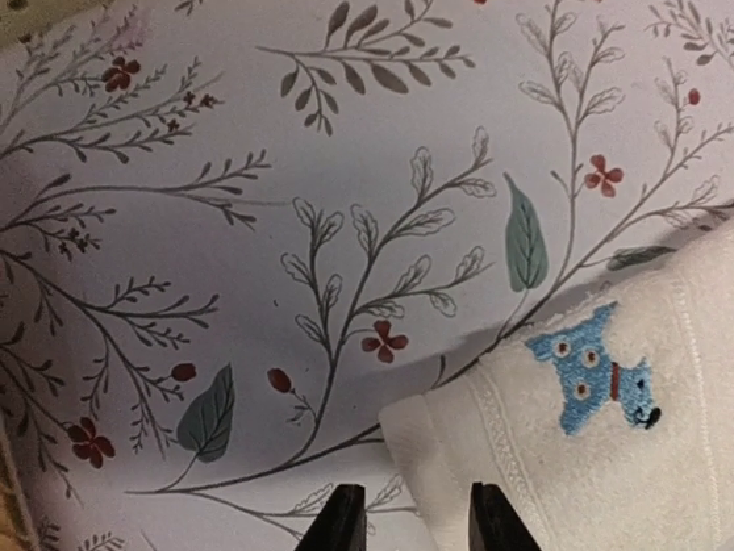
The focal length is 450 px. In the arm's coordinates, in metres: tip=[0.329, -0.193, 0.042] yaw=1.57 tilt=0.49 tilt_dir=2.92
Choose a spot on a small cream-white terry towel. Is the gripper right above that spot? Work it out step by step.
Small cream-white terry towel: at (641, 420)
Where the gripper would land: (406, 455)
Gap right in the picture ≈ 0.078 m
Gap up in the picture ≈ 0.005 m
Picture right, in the arm's axes = (cos(yaw), sin(yaw)) = (cos(1.57), sin(1.57)) = (0.001, 1.000)
Picture up, in the arm's axes = (-sin(yaw), cos(yaw)) = (-1.000, 0.001)
Move = gap right × picture right + gap up × picture up = 0.078 × (0.001, 1.000) + 0.005 × (-1.000, 0.001) = (-0.005, 0.078) m
Goal = tip + move = (0.329, -0.193) + (-0.005, 0.078) = (0.324, -0.115) m
Distance to move = √((-0.005)² + 0.078²) = 0.078 m
Lined up (within 0.02 m)? 0.078 ≥ 0.02, so no
